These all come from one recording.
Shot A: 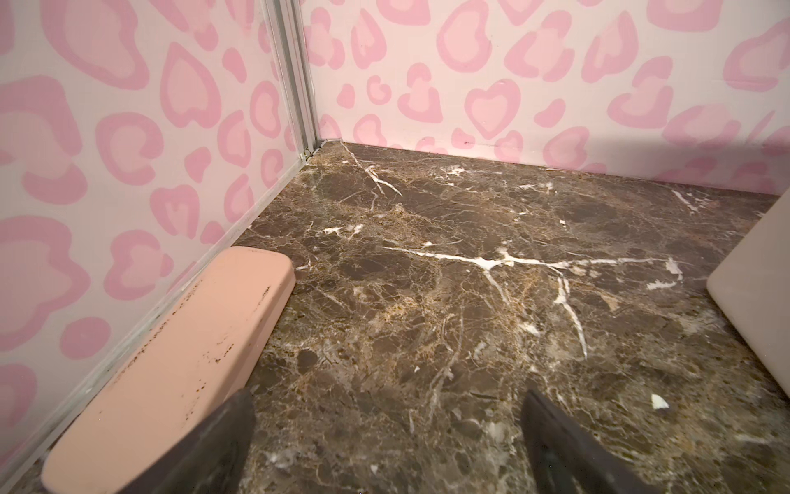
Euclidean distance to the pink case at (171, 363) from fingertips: 0.16m
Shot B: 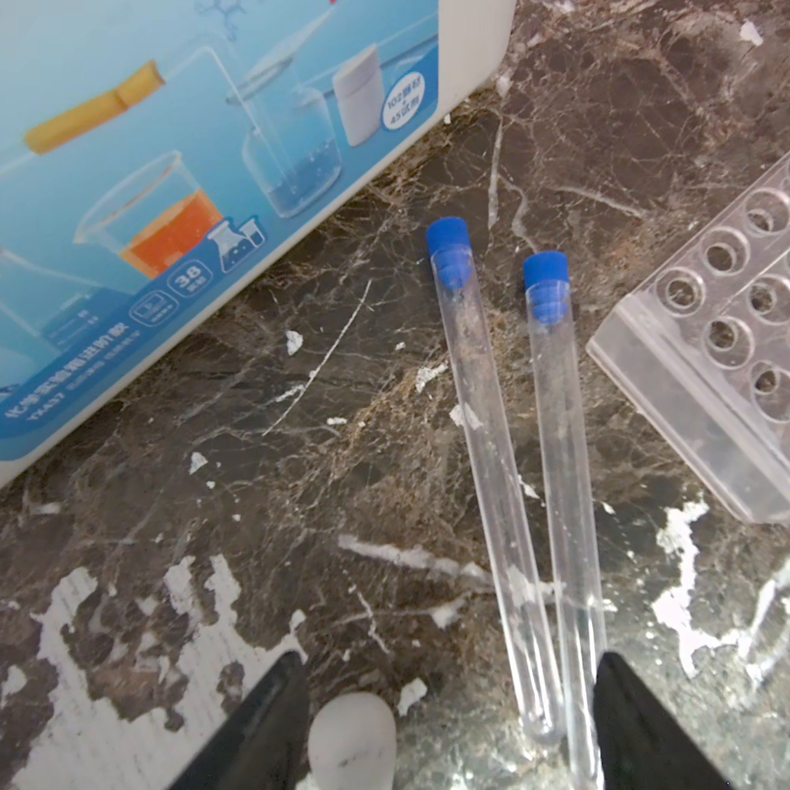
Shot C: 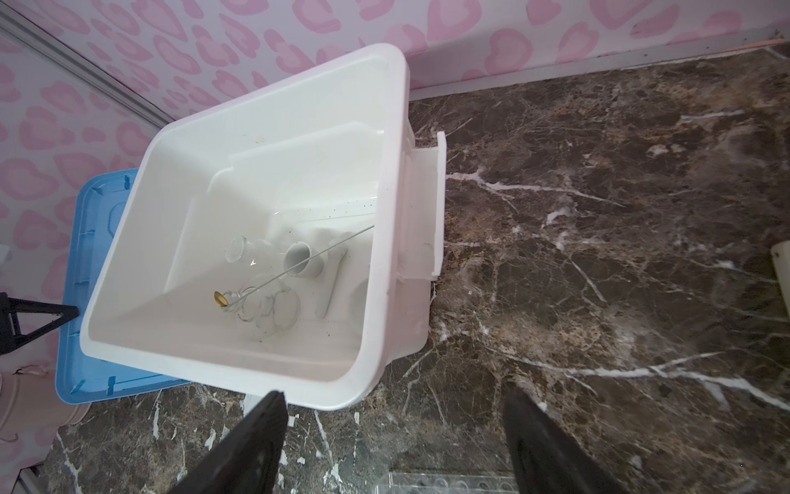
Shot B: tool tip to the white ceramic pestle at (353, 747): 0.05m
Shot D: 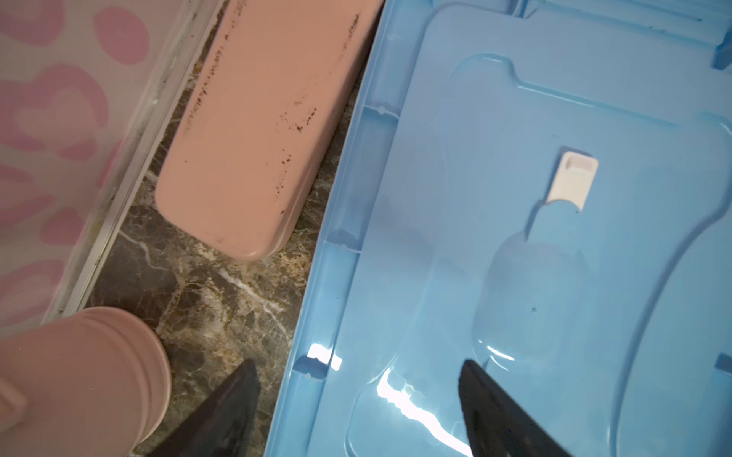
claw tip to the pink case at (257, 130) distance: 0.11m
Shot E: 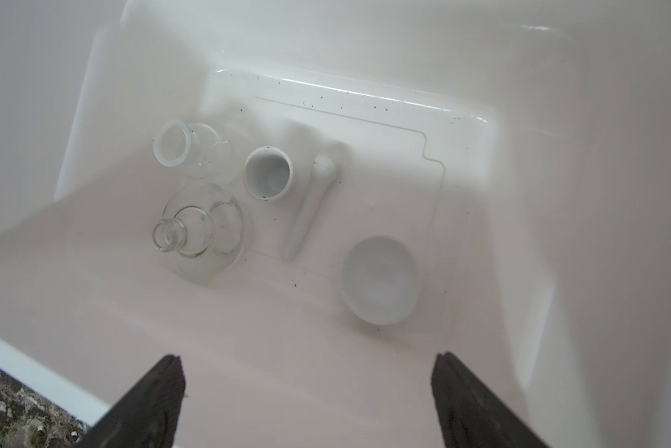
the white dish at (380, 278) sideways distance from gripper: 0.06m to the right
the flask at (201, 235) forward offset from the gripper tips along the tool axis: 0.14m
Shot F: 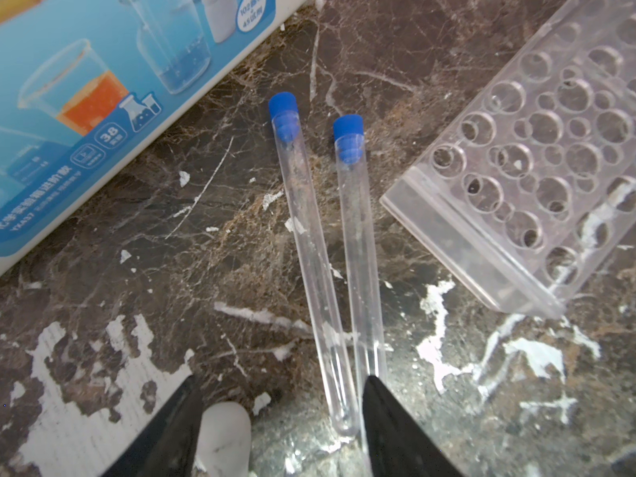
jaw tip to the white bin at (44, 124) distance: 0.12m
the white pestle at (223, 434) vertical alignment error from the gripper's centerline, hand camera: 0.03m down
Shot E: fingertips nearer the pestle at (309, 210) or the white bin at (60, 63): the pestle
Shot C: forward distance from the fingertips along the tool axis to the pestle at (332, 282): 0.25m
